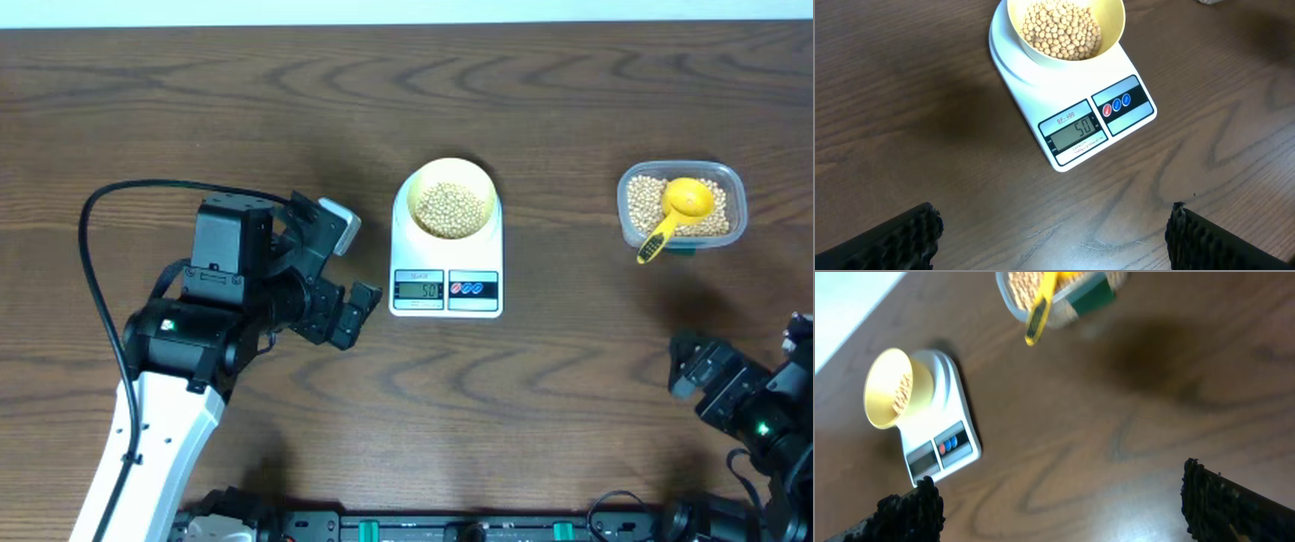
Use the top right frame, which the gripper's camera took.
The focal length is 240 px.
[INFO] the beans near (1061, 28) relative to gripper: 0 inches to the right, 2 inches up, 9 inches forward
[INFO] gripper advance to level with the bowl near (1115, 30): 8 inches
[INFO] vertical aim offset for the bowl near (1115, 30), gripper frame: 2 inches up
